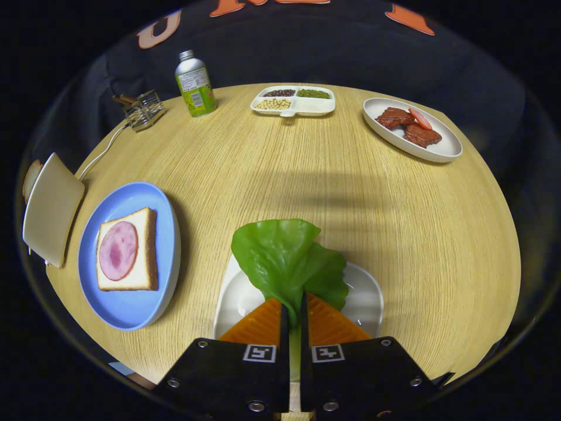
distance camera the white tray near (x=369, y=298)
Report lengths in millimetres. No need to be exact. Number only.
=> 136
Identify whichever of the spot at pixel (x=157, y=258) and the round wooden table near (x=325, y=175) lies farther from the camera.
=> round wooden table near (x=325, y=175)
What's the depth of the spot at pixel (x=246, y=193) in this frame? Report lengths in millimetres. No need to be exact. Number only.
=> 220
I'd like the distance from the camera to the spot at pixel (x=200, y=283). Report lengths in millimetres. No need to be exact. Number only.
=> 166
How far does the camera sit from the spot at pixel (x=281, y=177)? Report lengths in millimetres. No need to be exact. Number only.
=> 227
Tell me if the spot at pixel (x=415, y=147) is farther away than the spot at pixel (x=279, y=299). Write 1 for yes and 0 for no.
=> 1
Is the spot at pixel (x=364, y=193) less than 370 millimetres away from where the picture was taken? Write 1 for yes and 0 for no.
=> 1
Please estimate how far the white tray near (x=369, y=298) lies from the spot at pixel (x=279, y=299). Report lengths in millimetres. No need to be exact. Number only.
=> 81
